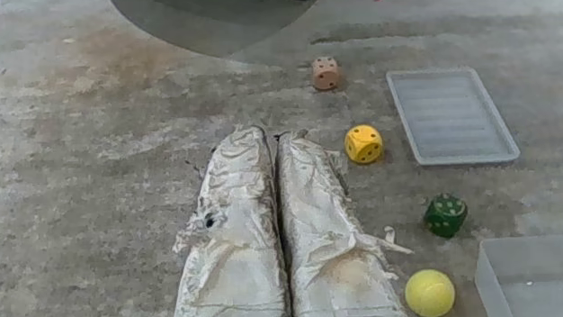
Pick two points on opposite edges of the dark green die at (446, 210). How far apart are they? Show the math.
Physical size ≈ 6.5 cm
Edge pixels: (435, 234), (454, 195)
Apparent size = sqrt((454 - 435)^2 + (234 - 195)^2) = 43 px
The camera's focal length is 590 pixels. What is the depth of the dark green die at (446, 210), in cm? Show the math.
Distance from the camera = focal length * physical size / apparent size = 590 * 6.5 / 43 = 89.2 cm
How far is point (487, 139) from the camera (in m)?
1.046
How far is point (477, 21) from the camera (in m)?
1.328
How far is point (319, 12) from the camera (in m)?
1.396
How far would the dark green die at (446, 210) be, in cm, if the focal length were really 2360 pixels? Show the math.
Distance from the camera = focal length * physical size / apparent size = 2360 * 6.5 / 43 = 356.7 cm
